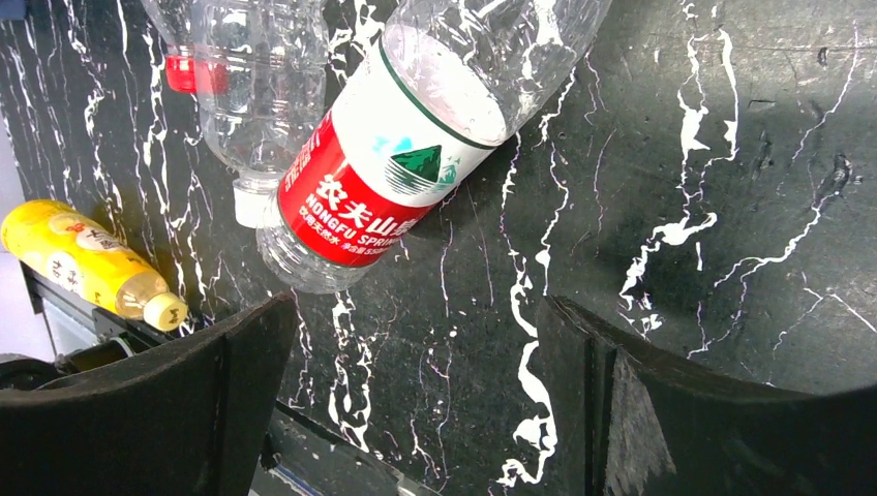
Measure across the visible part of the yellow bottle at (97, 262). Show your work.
Physical span ~ 5.8 cm
Opposite edges: (79, 294), (113, 238)
Span in pixels = sqrt((113 - 79)**2 + (294 - 238)**2) = 66 px
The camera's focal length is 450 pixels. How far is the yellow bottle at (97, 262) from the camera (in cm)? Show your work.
Distance = focal length * physical span / span in pixels = 450 * 5.8 / 66 = 39.5 cm
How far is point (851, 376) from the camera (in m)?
0.16
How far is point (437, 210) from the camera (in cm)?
23.4
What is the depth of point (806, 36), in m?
0.14
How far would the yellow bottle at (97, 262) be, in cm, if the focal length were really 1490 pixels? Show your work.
Distance = focal length * physical span / span in pixels = 1490 * 5.8 / 66 = 130.9 cm
